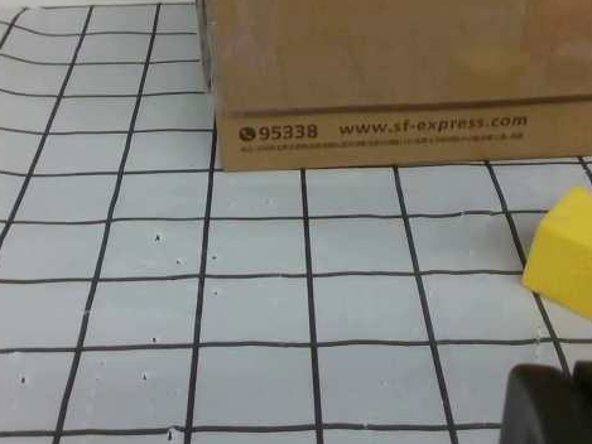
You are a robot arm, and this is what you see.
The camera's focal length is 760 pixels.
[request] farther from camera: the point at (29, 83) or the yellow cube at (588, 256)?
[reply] the point at (29, 83)
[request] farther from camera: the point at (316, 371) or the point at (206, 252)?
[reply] the point at (206, 252)
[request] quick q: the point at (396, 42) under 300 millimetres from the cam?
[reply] no
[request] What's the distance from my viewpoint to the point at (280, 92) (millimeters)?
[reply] approx. 377 millimetres
